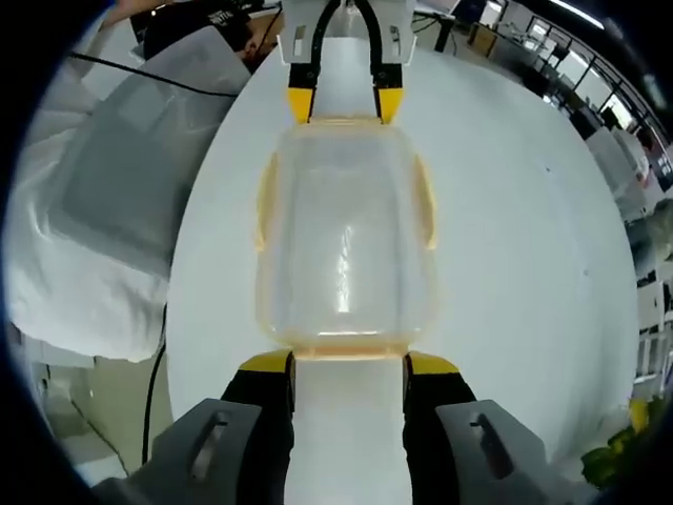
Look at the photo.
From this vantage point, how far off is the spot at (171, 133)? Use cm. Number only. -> 20.2
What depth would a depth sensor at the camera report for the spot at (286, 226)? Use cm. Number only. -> 20.0
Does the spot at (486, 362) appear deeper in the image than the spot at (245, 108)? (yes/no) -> no
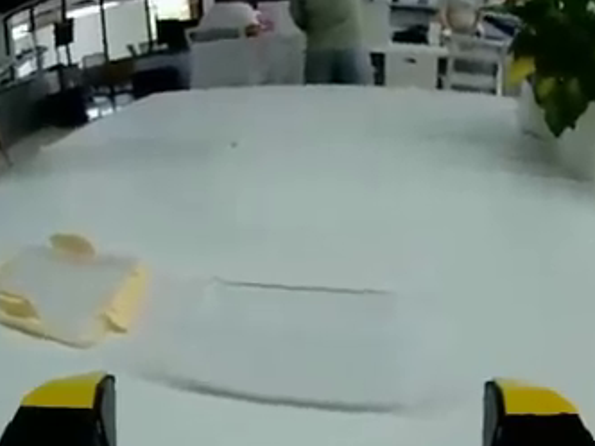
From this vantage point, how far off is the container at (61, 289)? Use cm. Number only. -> 30.2
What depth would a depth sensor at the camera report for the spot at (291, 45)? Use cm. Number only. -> 145.5
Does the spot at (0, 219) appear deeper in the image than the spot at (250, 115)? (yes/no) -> no
